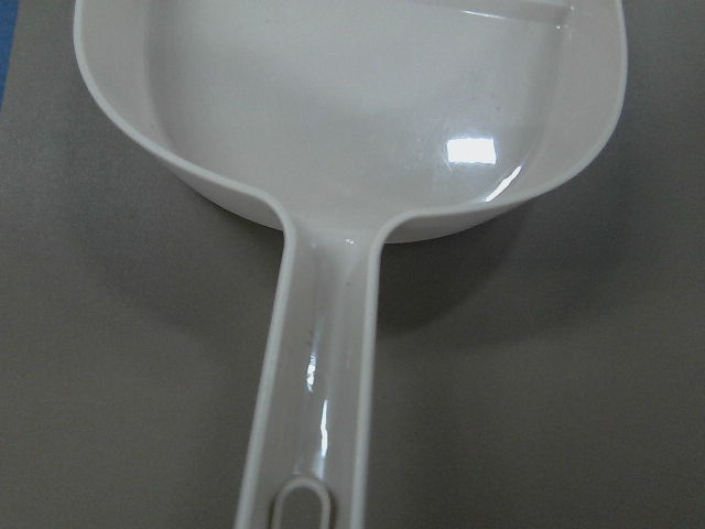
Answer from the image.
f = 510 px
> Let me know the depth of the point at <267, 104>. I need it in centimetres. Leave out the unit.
24.3
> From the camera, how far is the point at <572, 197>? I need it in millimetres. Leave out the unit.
243
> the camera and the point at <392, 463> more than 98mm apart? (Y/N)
Y.
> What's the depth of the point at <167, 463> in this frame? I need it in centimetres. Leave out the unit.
20.4
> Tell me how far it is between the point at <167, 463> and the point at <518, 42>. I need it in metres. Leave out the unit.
0.255
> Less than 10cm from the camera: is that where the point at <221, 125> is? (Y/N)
N.
